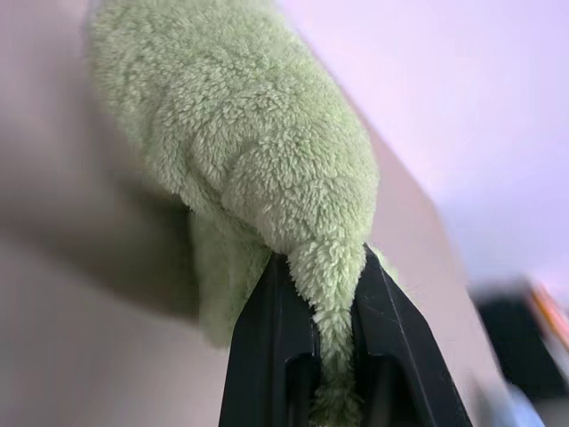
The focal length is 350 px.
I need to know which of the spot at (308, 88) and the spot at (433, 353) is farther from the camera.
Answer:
the spot at (308, 88)
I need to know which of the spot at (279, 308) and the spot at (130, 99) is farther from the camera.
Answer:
the spot at (130, 99)
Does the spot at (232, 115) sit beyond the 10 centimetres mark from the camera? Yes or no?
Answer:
no
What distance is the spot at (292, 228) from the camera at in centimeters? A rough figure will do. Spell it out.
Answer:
seven centimetres
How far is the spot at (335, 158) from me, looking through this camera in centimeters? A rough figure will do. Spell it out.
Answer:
seven centimetres
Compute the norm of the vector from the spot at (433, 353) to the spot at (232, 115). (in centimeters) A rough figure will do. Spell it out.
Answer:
six centimetres
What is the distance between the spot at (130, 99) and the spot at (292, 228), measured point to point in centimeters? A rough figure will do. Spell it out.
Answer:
five centimetres
